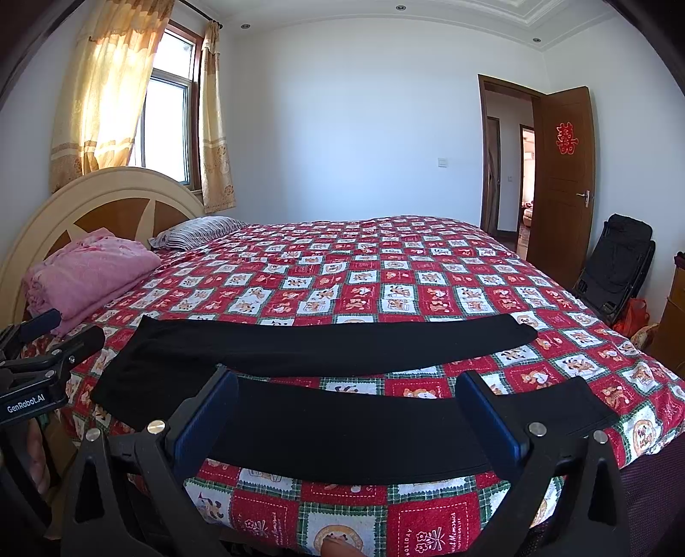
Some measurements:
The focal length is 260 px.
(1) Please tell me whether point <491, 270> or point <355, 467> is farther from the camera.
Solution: point <491, 270>
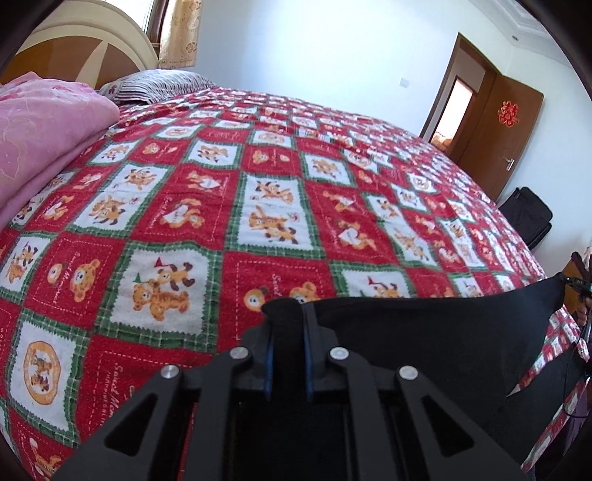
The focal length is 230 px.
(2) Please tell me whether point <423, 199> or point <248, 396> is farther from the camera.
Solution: point <423, 199>
